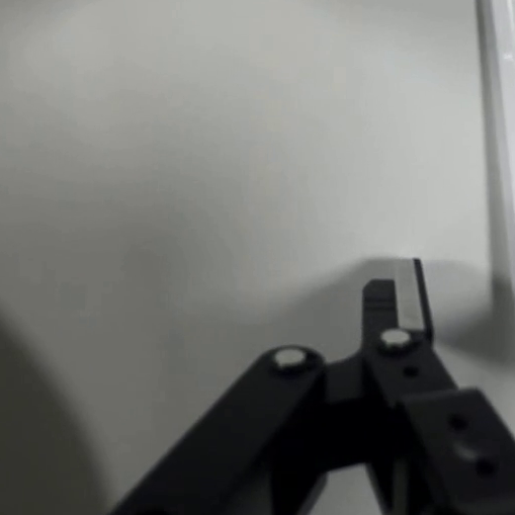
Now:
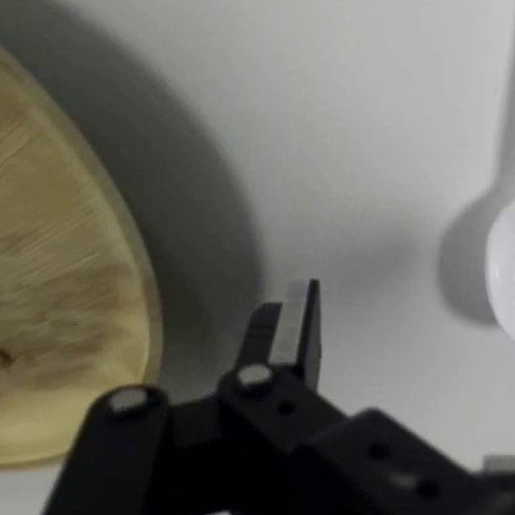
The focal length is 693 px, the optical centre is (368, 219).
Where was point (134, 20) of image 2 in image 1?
out of view
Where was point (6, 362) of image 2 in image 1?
out of view
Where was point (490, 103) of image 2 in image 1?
hidden
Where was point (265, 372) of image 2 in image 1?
on the gripper
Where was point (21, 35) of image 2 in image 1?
out of view
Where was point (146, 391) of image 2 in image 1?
on the gripper
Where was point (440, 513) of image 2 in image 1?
on the gripper
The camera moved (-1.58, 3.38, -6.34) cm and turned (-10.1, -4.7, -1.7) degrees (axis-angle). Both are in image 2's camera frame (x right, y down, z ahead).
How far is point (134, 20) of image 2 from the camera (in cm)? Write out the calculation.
In image 1: out of view, so can't triangulate
Depth ≈ 24.5 cm
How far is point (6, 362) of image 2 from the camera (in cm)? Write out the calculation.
In image 1: out of view, so can't triangulate
Depth ≈ 33.4 cm
